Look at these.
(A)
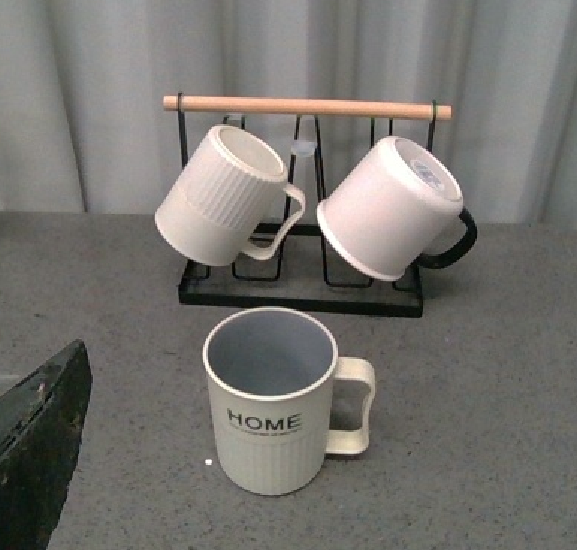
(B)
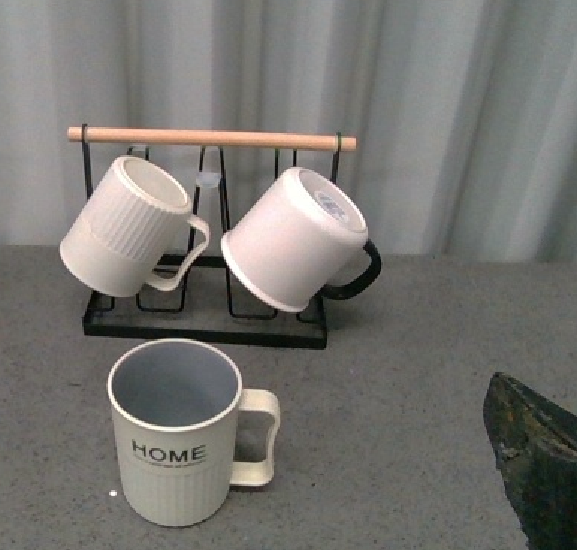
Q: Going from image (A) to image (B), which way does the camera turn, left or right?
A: Right.
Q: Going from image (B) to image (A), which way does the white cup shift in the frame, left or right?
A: Right.
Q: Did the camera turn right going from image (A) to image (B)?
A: Yes.
